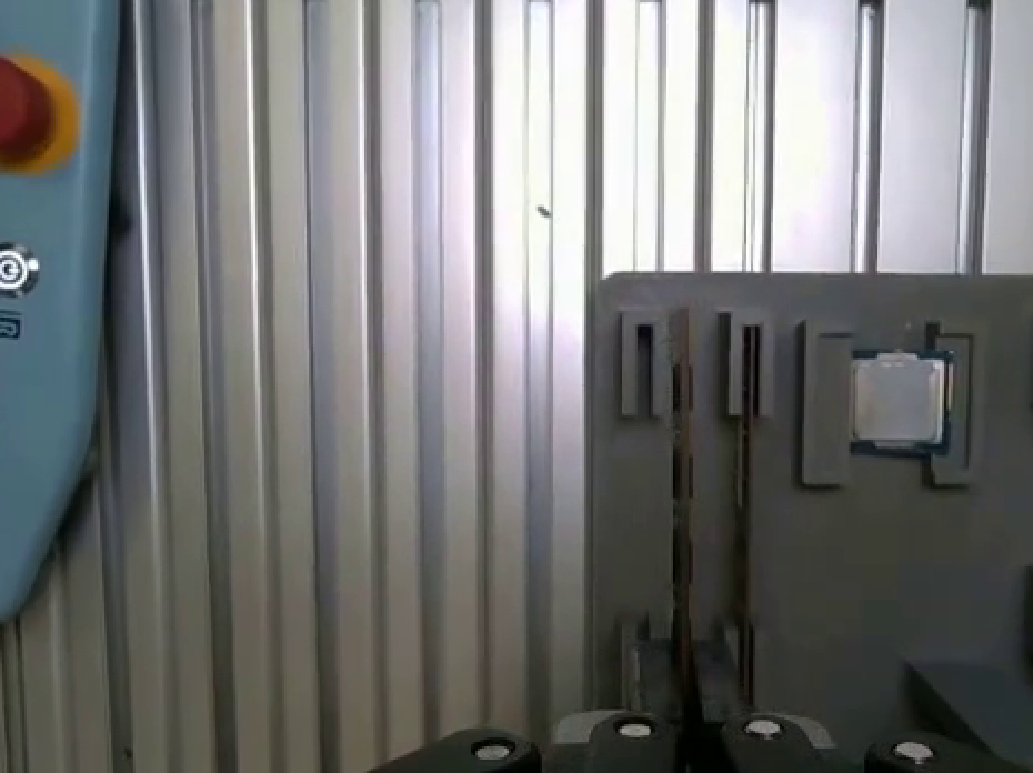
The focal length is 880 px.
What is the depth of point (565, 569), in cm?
32.8
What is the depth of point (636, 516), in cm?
31.9
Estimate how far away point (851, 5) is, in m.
0.312
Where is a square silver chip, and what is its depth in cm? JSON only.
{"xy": [896, 387], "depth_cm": 30.8}
